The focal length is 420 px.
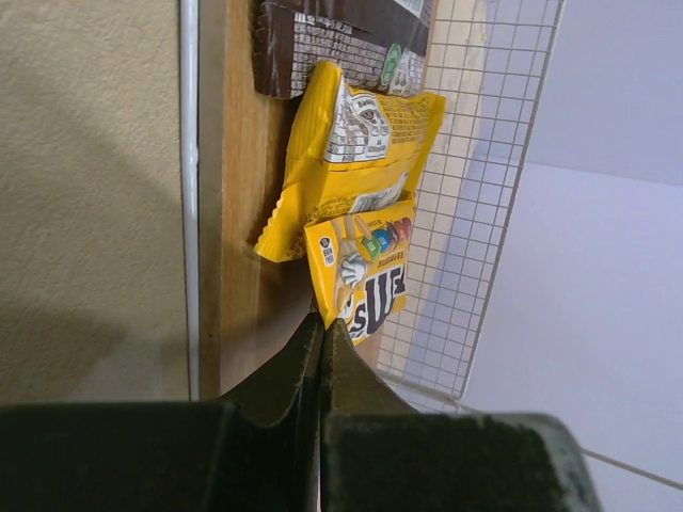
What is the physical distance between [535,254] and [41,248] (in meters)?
0.591

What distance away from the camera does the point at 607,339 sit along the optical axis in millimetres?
517

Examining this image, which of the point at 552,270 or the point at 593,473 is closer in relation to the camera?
the point at 593,473

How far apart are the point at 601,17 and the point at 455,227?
319 millimetres

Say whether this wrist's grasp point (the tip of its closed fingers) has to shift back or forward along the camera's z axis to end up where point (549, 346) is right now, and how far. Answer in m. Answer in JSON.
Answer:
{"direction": "forward", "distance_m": 0.383}

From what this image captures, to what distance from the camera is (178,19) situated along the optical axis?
102 mm

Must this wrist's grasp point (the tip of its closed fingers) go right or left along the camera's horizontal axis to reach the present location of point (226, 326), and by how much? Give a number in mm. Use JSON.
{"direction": "left", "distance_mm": 31}

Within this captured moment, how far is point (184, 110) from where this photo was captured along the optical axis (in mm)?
109

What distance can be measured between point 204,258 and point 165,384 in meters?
0.043

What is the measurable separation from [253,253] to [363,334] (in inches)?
2.22

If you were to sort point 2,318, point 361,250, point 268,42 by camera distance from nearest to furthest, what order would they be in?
point 2,318 → point 268,42 → point 361,250

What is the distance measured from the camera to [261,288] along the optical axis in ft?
0.478

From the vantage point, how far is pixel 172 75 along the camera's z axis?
0.344 feet

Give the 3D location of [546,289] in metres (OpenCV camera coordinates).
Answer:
(0.267, 0.041, 0.557)

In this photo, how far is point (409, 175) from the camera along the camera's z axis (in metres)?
0.217

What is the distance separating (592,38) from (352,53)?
1.789ft

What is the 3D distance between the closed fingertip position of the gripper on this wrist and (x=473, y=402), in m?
0.446

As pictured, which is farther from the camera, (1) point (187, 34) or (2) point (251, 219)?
(2) point (251, 219)

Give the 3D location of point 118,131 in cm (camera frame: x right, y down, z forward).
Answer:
(-5.3, -3.0, 9.6)

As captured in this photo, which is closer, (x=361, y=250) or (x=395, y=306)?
(x=361, y=250)

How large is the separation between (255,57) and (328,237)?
0.186 ft

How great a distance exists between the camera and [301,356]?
0.103 metres

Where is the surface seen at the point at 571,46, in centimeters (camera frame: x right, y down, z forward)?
(29.3, -28.0, 53.9)

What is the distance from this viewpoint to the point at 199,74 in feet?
0.352

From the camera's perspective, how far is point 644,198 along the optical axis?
567 mm

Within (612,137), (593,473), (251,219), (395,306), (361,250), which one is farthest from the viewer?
(612,137)

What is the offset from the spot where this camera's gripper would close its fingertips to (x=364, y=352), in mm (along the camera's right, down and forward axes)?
(19, 41, 143)
